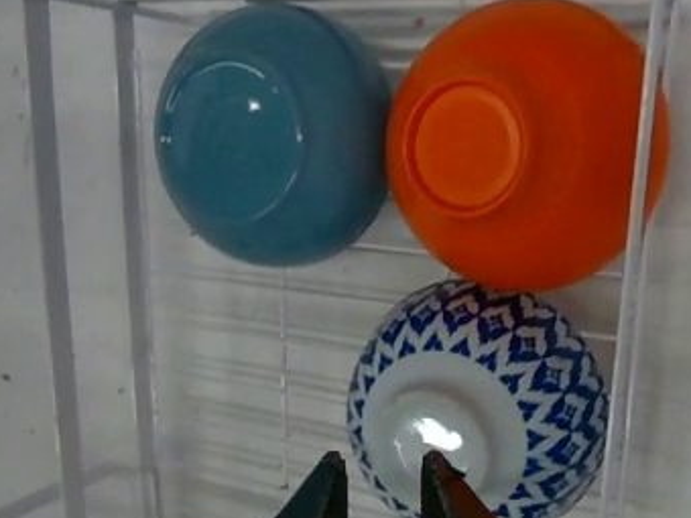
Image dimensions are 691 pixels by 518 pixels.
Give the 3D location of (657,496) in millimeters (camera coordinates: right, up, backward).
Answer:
(148, -112, -361)

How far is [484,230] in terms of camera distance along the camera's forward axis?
285 mm

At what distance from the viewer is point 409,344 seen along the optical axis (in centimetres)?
31.6

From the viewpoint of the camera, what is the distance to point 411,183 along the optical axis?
0.947 feet

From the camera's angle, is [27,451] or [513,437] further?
[27,451]

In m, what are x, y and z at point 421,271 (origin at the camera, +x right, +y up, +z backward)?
(0.039, -0.007, -0.405)

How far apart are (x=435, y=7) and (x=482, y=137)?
136mm

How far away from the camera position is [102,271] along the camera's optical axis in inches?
19.99

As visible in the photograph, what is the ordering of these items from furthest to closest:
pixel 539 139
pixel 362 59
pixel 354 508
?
pixel 354 508 → pixel 362 59 → pixel 539 139

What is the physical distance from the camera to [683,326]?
34.7cm

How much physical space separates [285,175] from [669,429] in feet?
0.682

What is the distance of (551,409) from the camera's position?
0.296 metres

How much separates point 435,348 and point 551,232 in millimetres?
64

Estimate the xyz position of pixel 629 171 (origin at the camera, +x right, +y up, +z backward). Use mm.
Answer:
(98, 30, -275)

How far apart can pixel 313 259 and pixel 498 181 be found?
11.5 cm

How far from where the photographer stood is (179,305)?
482 mm

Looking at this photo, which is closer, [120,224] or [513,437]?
[513,437]

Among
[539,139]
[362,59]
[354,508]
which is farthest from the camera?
[354,508]

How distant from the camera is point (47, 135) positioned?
0.370 metres

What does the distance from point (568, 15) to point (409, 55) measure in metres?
0.118

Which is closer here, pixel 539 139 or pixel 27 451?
pixel 539 139

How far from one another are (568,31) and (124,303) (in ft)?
1.069

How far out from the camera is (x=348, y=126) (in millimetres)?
329
